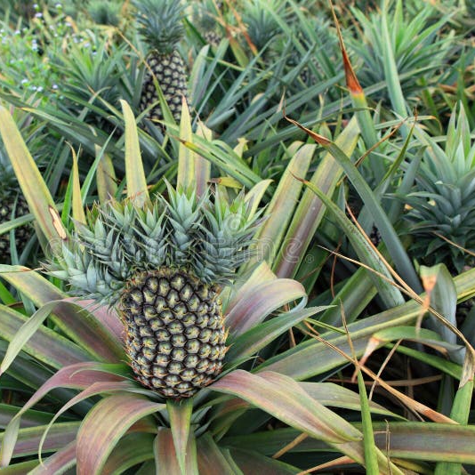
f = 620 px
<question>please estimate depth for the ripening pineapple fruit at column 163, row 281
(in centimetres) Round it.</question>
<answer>approximately 71 centimetres</answer>
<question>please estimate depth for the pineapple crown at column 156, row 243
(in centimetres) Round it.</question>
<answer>approximately 66 centimetres</answer>
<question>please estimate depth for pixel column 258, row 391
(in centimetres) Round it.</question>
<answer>approximately 69 centimetres</answer>
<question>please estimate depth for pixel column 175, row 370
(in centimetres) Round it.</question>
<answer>approximately 74 centimetres</answer>
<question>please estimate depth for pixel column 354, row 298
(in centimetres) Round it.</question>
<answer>approximately 93 centimetres</answer>
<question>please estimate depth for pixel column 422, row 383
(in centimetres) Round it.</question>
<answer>approximately 97 centimetres</answer>
